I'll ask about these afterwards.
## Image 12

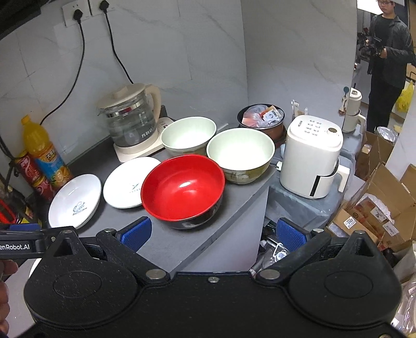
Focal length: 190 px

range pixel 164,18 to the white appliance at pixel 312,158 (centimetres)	71.6
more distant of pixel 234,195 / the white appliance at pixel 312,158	white appliance at pixel 312,158
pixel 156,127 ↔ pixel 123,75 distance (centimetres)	22.7
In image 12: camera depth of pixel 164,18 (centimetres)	52.8
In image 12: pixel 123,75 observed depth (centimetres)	55.2
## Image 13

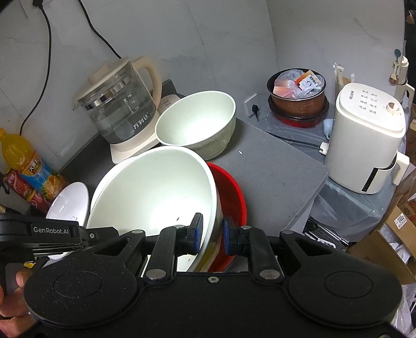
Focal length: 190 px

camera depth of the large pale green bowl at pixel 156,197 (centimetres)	20.0
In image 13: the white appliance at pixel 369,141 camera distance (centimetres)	31.6
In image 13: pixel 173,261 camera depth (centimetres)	6.6
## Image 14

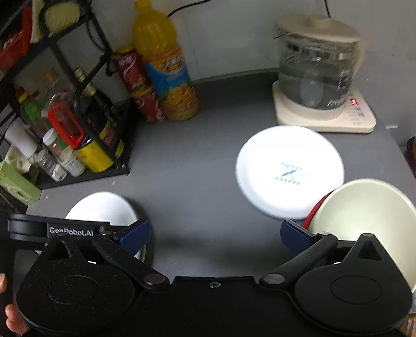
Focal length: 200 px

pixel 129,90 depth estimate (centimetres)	40.5
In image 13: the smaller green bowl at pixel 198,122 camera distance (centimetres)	38.9
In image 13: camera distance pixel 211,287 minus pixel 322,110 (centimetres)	-55.4
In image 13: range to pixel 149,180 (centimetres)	19.5
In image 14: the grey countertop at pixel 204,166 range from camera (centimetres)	37.1
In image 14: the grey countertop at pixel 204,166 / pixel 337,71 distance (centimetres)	28.7
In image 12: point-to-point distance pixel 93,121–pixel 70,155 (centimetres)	14.5
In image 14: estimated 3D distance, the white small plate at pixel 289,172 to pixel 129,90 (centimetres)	37.0
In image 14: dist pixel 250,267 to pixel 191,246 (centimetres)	9.5
